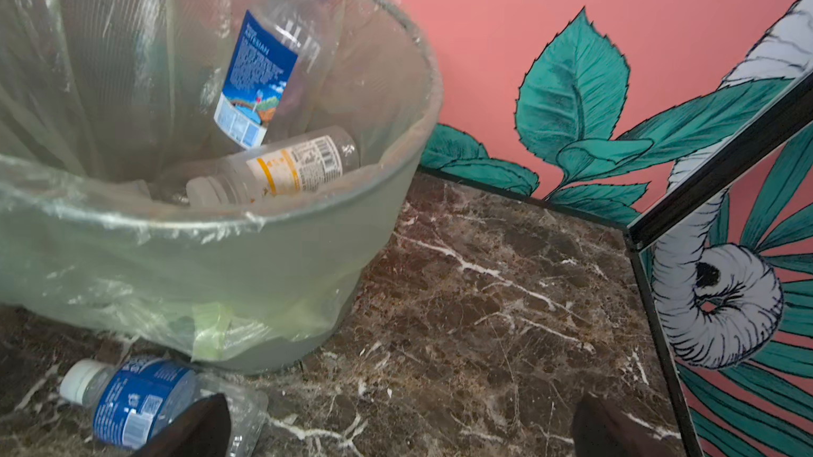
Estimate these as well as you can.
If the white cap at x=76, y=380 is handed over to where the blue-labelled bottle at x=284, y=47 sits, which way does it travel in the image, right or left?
right

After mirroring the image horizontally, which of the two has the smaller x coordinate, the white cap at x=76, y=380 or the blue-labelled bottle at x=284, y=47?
the blue-labelled bottle

